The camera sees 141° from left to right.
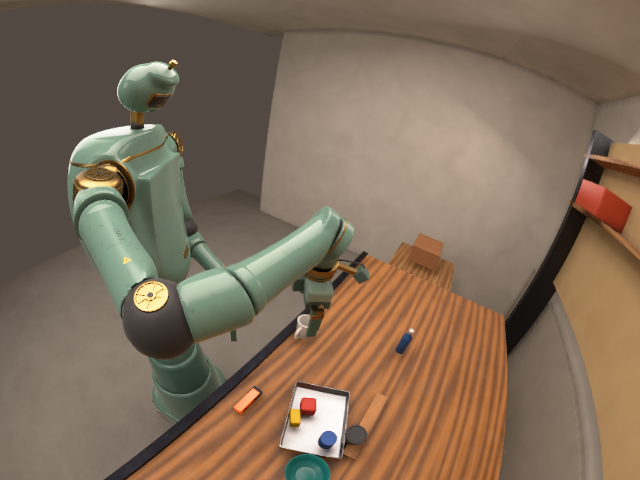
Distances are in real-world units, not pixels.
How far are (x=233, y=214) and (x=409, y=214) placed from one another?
2.44 m

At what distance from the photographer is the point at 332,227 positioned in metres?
0.40

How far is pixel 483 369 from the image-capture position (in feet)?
2.95

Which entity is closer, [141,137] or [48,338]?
[141,137]

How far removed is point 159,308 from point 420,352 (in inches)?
41.11

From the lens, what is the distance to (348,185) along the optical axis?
9.979 ft

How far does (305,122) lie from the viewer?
9.918 ft

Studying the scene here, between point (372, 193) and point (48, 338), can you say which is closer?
point (48, 338)

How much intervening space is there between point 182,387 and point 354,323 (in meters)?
0.81

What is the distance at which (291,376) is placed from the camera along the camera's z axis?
804 millimetres

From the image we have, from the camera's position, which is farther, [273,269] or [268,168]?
[268,168]

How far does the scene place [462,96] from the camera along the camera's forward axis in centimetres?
202.3

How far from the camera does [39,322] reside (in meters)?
1.24

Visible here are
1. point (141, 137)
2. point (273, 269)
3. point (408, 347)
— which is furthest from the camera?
point (408, 347)

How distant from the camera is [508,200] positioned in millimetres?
2135

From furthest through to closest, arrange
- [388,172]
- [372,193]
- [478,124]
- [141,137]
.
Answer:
[372,193] > [388,172] > [478,124] > [141,137]

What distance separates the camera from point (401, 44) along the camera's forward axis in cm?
209.9

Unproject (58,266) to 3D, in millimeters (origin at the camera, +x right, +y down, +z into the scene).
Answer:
(-2963, 300, 1857)

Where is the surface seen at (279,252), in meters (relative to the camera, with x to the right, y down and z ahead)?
(-0.052, 0.016, 0.332)

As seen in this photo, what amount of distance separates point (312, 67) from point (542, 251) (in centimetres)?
339.4

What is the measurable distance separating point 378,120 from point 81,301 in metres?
3.54

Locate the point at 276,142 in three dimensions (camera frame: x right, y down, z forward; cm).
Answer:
(-59.6, -133.5, 334.9)

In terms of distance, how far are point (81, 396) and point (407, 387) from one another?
200.9 cm
